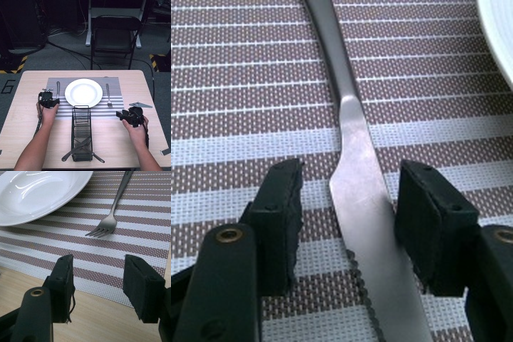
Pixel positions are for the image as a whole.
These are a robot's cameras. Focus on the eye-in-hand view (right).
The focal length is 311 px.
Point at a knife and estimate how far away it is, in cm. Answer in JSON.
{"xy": [358, 177], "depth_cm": 11.6}
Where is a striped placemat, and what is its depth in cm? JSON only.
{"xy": [221, 107], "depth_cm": 12.8}
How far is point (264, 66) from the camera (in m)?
0.140
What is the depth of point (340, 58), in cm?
14.0
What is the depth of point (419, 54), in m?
0.151
